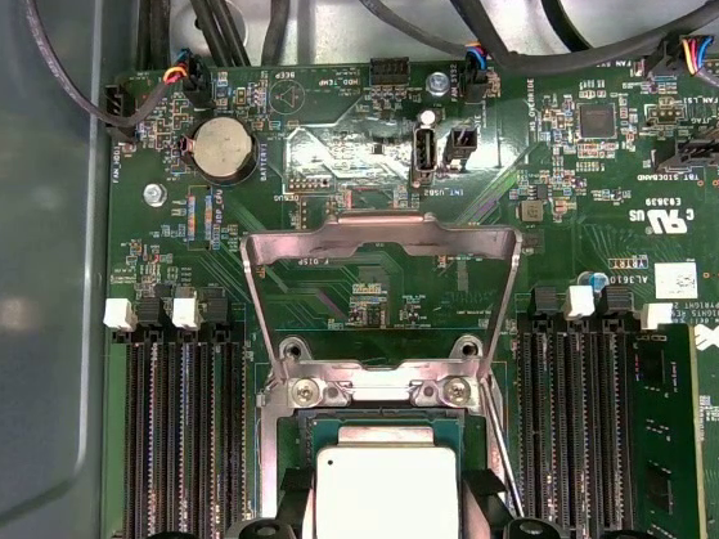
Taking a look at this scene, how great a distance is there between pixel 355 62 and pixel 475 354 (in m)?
0.11

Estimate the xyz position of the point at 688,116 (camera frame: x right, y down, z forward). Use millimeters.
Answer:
(108, -50, 167)

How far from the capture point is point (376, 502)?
0.484 ft

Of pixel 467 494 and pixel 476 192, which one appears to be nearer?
pixel 467 494

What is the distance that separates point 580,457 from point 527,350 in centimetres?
3.6

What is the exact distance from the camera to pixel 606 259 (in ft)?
0.53

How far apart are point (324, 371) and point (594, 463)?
0.09 meters

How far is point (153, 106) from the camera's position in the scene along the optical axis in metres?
0.16

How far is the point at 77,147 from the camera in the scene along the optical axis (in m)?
0.16

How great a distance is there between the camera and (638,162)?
166 millimetres

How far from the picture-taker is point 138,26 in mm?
191

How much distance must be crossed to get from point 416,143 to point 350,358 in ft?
0.23

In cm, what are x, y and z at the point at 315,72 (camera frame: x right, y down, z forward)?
(-1.5, -6.6, 17.3)

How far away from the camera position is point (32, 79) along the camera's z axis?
0.14 meters

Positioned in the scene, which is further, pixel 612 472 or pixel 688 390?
pixel 612 472

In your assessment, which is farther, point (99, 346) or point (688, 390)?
point (99, 346)

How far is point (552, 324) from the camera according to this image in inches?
6.04
